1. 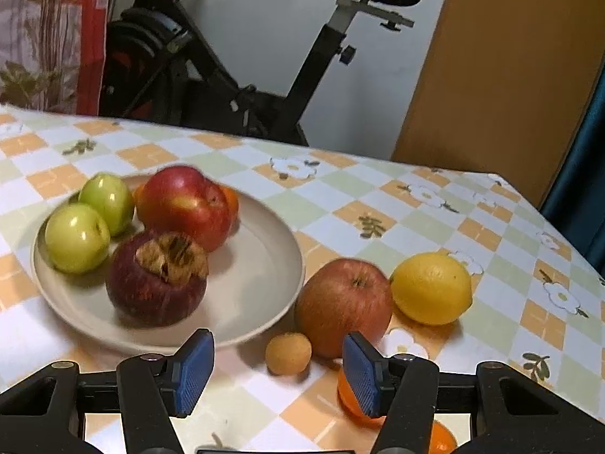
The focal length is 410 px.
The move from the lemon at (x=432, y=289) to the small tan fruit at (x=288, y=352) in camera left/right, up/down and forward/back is 4.1in to the left, 1.2in down and 1.7in back.
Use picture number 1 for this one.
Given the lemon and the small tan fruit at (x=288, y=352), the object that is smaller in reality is the small tan fruit.
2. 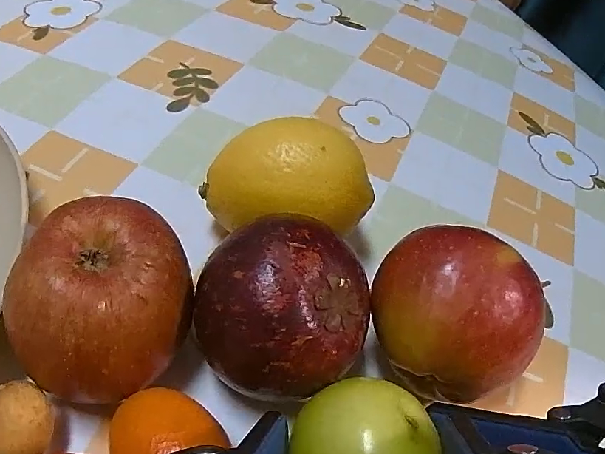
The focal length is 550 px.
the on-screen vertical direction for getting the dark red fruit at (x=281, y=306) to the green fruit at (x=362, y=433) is down
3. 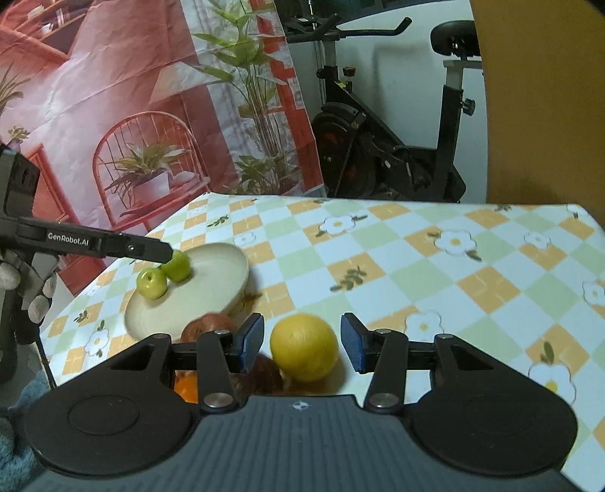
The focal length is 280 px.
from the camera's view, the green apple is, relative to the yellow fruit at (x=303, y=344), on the left.
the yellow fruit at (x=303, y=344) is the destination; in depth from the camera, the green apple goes closer
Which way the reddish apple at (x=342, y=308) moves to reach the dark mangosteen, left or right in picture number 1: left.
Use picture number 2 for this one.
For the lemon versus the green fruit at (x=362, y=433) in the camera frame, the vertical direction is up.
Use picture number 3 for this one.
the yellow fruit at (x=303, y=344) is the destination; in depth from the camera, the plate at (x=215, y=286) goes closer
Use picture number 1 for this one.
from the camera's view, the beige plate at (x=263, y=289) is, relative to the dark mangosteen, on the right.
